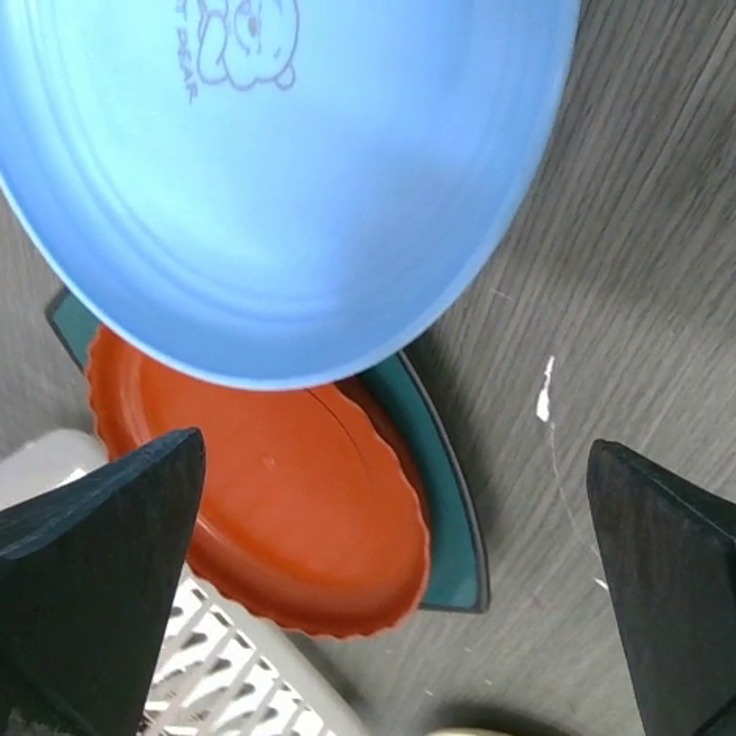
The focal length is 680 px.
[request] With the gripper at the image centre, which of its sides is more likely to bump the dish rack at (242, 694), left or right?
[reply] Left.
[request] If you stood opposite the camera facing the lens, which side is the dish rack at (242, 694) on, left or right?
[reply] Right.
